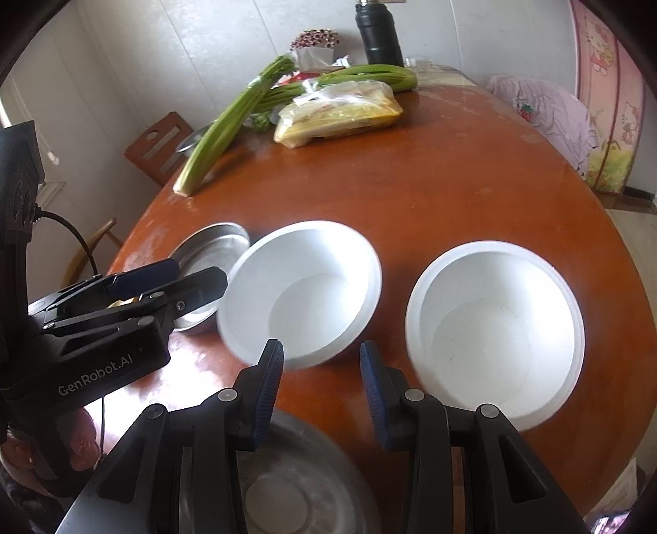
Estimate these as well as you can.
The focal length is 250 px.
Would turning the camera to the right make the round steel plate seen at (210, 247) drift toward the edge of the frame?
=> Yes
Compared with the left side of the image, does the right side show more or less of the round steel plate seen at (210, 247)?
=> Less
